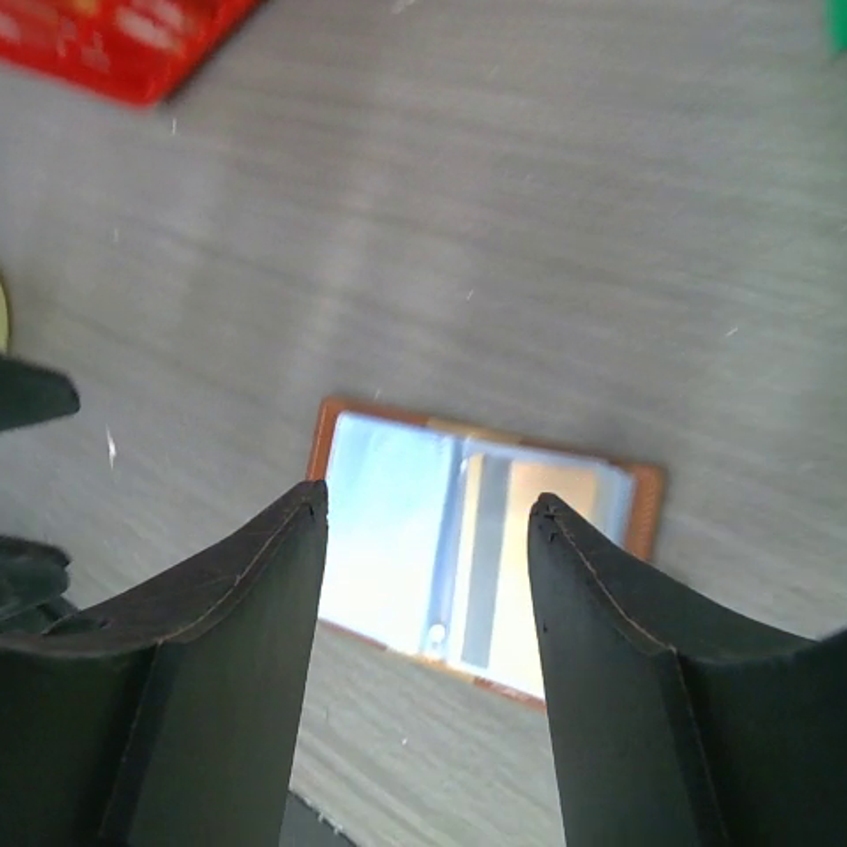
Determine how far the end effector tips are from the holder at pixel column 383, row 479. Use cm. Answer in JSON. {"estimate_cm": 15.5}
